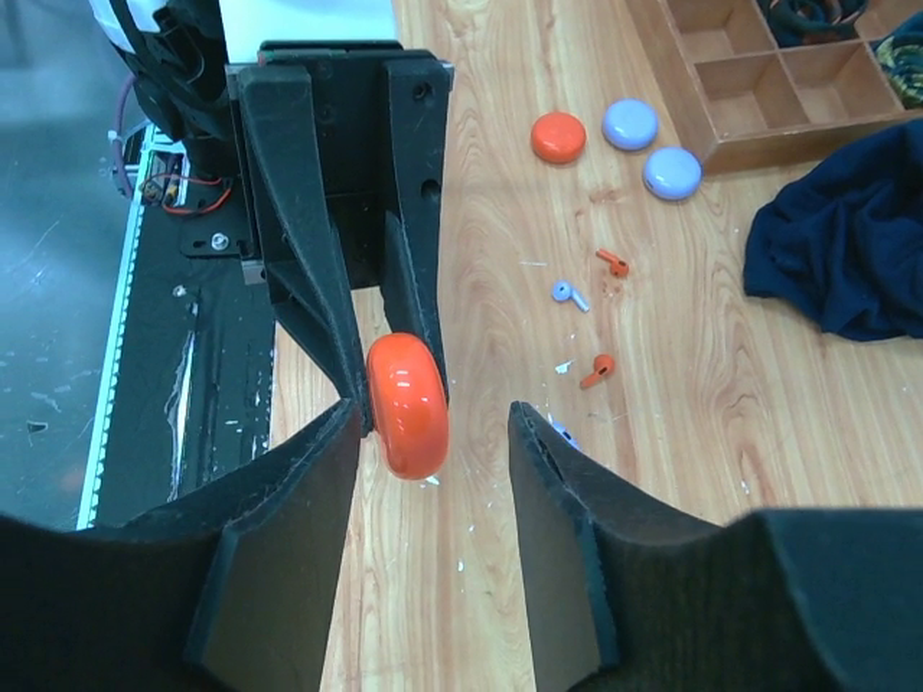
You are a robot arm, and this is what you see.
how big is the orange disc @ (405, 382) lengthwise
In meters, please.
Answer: ~0.047 m
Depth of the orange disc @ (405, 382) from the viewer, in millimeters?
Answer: ~171 mm
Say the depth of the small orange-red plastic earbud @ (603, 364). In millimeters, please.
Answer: ~437 mm
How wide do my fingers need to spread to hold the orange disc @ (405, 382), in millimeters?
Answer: ~23 mm
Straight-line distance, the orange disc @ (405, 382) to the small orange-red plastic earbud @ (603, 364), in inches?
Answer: ~11.7 in
